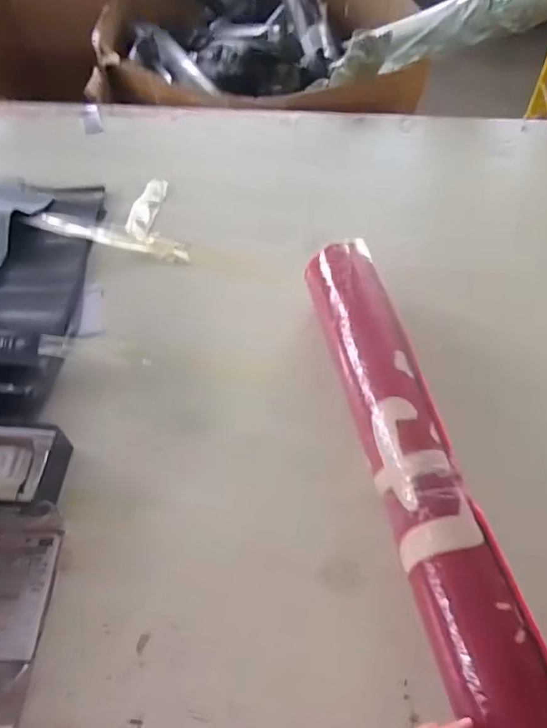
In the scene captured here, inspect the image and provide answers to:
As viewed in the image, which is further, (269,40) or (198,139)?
(269,40)

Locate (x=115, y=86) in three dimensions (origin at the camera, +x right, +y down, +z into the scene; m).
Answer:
(-0.406, -0.704, 1.356)

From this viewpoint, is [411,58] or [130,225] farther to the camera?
[411,58]

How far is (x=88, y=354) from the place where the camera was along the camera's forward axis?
2.469 feet

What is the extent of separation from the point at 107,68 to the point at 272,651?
4.639ft

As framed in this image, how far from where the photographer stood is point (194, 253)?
89.6cm

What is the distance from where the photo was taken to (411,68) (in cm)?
134.9

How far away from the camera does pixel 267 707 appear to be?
1.580 ft

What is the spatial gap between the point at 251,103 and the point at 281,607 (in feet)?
3.749

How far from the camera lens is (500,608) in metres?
0.447

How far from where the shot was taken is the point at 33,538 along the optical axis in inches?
23.02

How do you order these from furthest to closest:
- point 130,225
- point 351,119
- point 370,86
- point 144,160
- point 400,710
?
point 370,86
point 351,119
point 144,160
point 130,225
point 400,710

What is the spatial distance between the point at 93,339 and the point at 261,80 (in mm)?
1063

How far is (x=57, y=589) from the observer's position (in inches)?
21.94

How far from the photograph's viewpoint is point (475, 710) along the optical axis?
1.395 ft

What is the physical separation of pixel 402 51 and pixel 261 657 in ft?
4.856

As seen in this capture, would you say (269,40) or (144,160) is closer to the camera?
(144,160)

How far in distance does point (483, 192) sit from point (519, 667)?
2.936 feet

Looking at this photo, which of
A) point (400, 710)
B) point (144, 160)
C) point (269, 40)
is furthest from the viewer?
point (269, 40)

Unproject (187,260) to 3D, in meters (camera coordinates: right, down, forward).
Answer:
(-0.149, -0.174, 0.882)

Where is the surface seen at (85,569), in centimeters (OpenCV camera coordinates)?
(-22.7, 25.0, 57.8)

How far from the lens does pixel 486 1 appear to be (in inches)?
47.76

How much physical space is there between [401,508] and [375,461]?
0.238 feet
